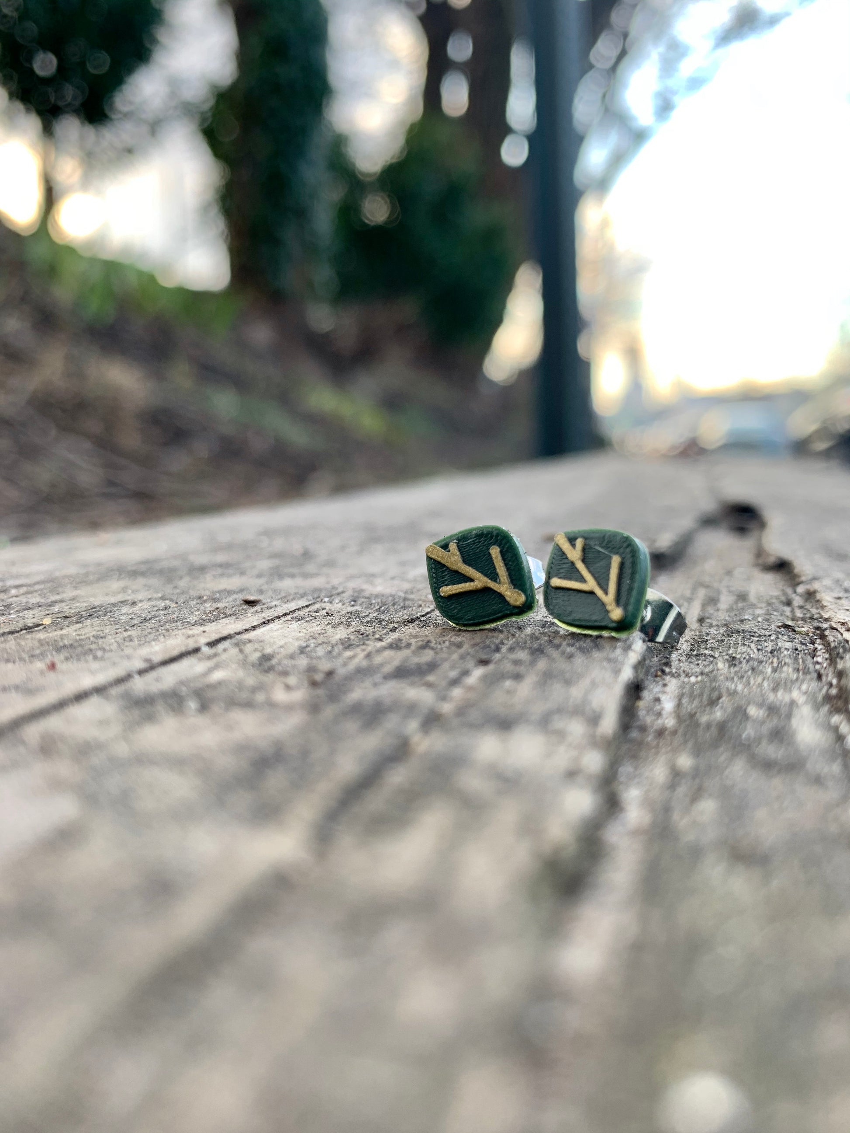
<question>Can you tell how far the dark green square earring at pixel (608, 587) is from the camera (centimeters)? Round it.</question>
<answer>It's 10 cm away.</answer>
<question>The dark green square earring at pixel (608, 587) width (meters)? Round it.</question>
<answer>Roughly 0.01 m.</answer>
